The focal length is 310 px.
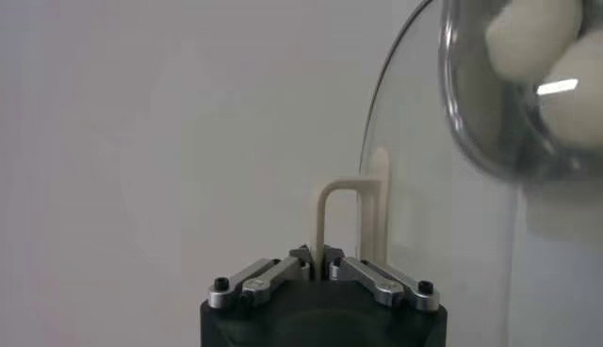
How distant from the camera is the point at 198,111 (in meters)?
0.55

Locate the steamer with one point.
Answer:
[491, 113]

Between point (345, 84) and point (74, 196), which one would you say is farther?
point (74, 196)

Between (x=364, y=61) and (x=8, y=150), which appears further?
(x=8, y=150)

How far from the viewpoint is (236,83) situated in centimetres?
54.7

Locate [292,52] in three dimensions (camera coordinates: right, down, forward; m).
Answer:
(-0.018, -0.212, 0.536)

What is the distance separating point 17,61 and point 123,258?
16.69 inches

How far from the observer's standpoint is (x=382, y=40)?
0.53 metres

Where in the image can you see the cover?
(443, 245)

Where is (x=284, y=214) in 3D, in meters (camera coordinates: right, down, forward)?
(-0.033, 0.069, 0.542)

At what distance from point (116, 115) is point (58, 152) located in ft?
0.44

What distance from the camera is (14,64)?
1.909ft

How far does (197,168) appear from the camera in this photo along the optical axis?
55.5 cm

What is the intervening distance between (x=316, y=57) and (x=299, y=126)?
12.3cm

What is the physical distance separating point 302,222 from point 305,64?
0.893ft

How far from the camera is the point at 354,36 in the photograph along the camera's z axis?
52.8cm

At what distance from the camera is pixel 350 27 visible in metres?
0.53

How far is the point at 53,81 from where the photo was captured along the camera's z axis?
576 millimetres
